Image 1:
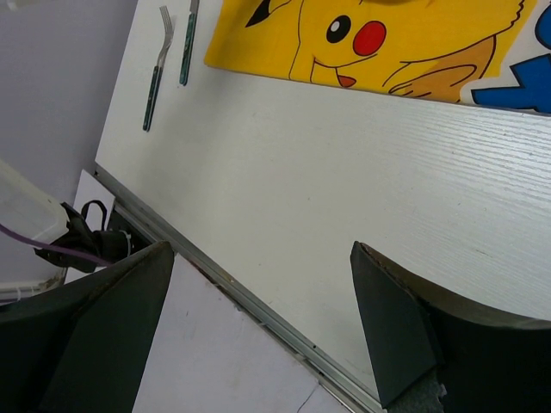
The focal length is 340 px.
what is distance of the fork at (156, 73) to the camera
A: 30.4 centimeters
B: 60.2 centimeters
B
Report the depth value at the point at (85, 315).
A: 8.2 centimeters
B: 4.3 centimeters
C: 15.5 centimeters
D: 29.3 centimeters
A
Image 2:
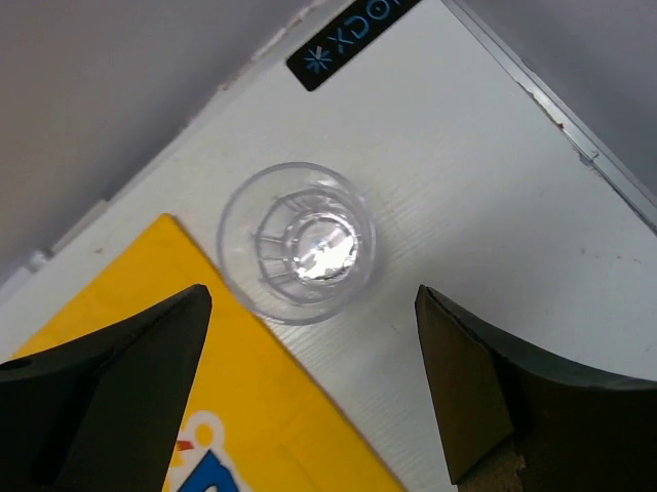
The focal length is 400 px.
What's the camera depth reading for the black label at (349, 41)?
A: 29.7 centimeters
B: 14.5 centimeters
A
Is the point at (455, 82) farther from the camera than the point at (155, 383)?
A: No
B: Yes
B
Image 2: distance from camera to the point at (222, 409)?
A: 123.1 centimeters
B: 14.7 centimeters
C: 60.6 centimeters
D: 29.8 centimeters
D
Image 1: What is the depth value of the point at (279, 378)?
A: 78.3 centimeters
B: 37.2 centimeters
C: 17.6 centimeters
B
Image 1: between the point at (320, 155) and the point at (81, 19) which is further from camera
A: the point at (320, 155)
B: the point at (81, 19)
B
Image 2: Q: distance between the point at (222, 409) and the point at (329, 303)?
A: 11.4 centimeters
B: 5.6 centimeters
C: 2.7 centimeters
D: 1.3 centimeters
A
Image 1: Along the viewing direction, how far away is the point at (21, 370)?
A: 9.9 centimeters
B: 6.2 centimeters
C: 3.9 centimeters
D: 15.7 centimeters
B
